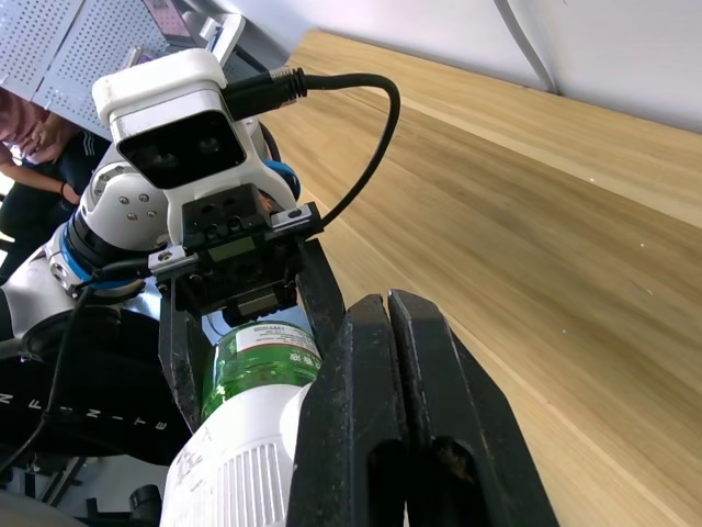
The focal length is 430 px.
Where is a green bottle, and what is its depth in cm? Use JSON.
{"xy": [259, 354], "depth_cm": 13.7}
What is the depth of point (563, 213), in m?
0.292
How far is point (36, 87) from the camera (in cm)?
119.0
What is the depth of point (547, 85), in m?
0.354
